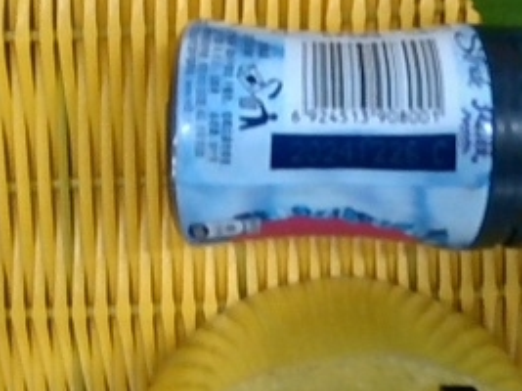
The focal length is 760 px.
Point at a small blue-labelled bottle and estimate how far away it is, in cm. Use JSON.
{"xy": [435, 135], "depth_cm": 14.1}
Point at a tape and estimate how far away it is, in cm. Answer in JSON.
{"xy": [335, 360], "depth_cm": 15.9}
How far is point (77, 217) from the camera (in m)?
0.191
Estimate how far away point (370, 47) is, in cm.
14.9
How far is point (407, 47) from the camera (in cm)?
14.9
